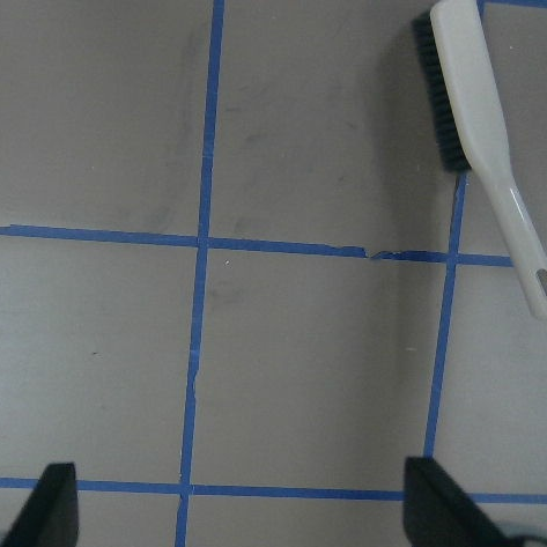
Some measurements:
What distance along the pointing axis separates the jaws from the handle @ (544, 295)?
The handle @ (544, 295): 26.8 cm.

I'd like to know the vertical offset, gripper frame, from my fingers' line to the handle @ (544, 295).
Offset is 1.9 cm up.

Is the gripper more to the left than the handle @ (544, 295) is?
Yes.

